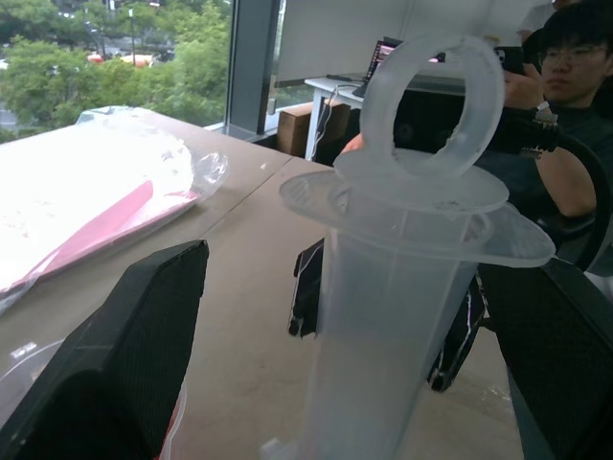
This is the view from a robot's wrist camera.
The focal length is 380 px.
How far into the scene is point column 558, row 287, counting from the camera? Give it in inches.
Roughly 2.7 inches.
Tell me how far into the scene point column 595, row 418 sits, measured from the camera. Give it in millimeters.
Roughly 61 millimeters.
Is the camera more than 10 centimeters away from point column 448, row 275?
Nope.
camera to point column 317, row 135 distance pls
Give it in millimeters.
Roughly 1076 millimeters.
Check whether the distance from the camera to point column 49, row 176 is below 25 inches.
Yep.
